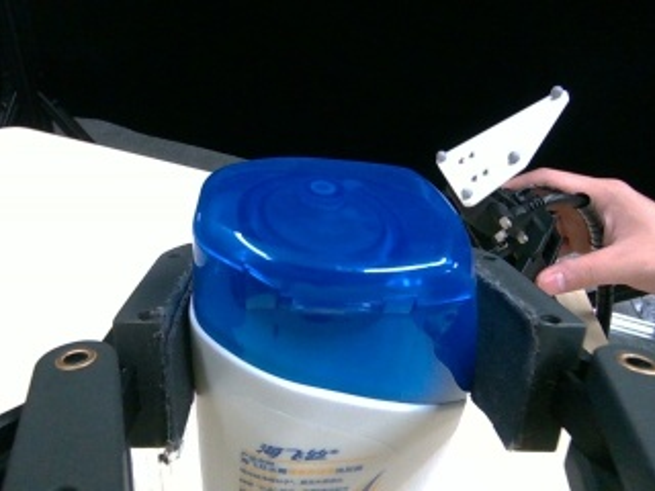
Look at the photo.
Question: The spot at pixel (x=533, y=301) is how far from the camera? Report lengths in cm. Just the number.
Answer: 8

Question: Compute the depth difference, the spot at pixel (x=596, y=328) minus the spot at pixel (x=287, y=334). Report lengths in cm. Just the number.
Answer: 31

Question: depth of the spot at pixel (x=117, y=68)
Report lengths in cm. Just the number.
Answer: 120

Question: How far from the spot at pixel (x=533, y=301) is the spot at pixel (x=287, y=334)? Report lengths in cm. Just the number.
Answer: 4

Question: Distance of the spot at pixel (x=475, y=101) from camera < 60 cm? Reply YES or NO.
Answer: NO

